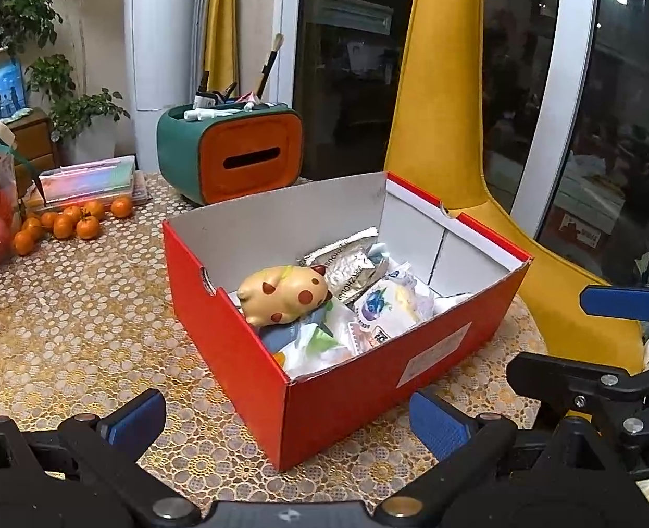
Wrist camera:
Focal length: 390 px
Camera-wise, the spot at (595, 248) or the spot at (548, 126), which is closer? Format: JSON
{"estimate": "spot at (548, 126)"}
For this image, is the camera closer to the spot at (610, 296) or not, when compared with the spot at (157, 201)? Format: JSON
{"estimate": true}
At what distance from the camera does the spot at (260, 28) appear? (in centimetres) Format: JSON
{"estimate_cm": 144.0}
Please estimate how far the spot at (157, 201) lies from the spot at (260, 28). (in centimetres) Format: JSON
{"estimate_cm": 124.7}
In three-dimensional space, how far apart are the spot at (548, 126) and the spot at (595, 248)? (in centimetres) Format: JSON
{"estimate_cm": 73.5}
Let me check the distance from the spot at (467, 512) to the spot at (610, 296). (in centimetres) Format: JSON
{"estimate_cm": 19.7}
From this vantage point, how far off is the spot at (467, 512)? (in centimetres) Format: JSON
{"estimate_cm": 5.3}
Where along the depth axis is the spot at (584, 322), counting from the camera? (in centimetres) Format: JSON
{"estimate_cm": 58.5}
